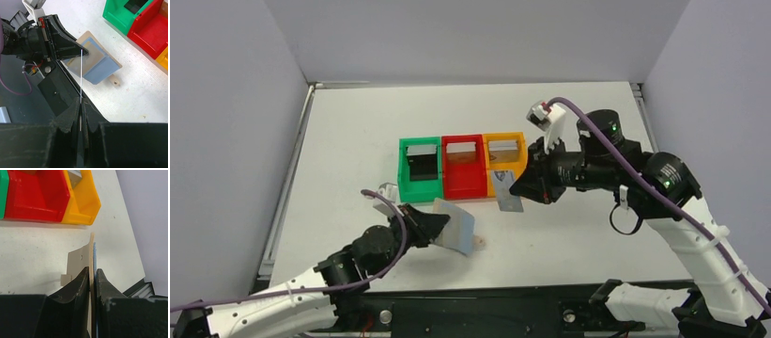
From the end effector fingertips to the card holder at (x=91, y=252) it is 3 cm.
